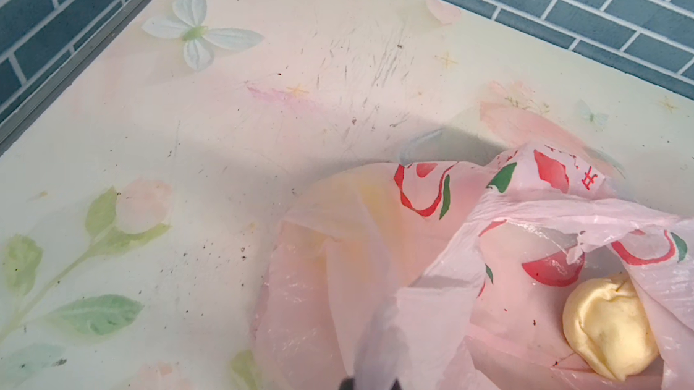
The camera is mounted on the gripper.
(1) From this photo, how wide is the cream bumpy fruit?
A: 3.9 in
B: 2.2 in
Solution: B
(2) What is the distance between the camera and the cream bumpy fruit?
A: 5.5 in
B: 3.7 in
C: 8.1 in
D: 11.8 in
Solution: D
